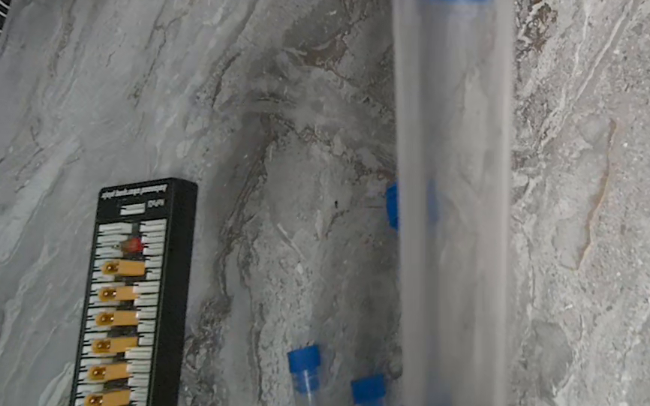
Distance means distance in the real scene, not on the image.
Distance of point <608, 333> relative to point <184, 148>?
=> about 28.9 cm
Distance of point <34, 252> relative to point <91, 10>?
=> about 18.4 cm
Distance of point <89, 243> relative to point <567, 88>?
=> about 34.1 cm
